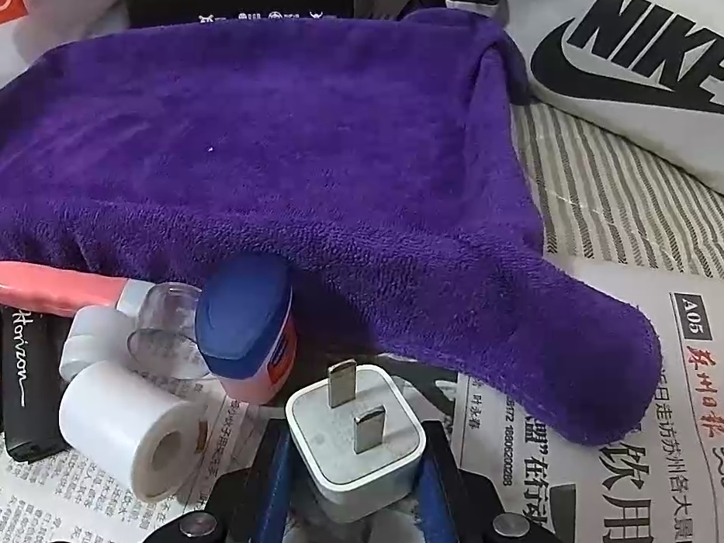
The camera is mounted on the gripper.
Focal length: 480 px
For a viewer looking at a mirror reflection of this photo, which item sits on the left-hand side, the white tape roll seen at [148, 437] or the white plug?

the white plug

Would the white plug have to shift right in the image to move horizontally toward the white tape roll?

no

